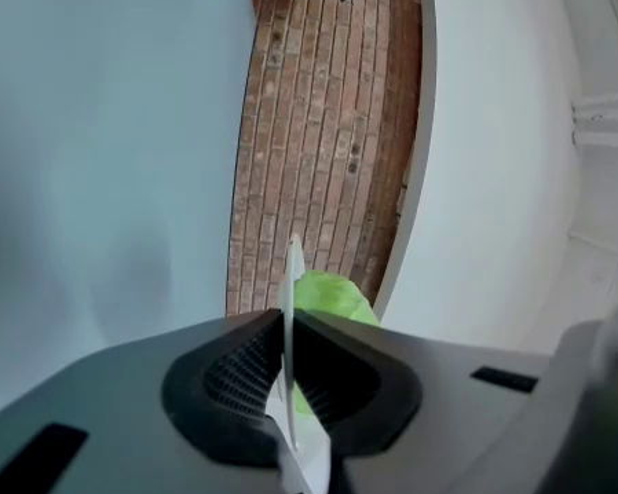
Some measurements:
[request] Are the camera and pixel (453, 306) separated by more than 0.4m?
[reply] yes
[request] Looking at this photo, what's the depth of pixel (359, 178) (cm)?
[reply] 75.4cm
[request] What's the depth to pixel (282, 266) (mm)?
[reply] 842mm
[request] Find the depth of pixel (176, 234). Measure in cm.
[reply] 31.4cm
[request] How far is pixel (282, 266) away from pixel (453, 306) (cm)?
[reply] 83.9cm
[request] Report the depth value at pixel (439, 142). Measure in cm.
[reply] 61.5cm
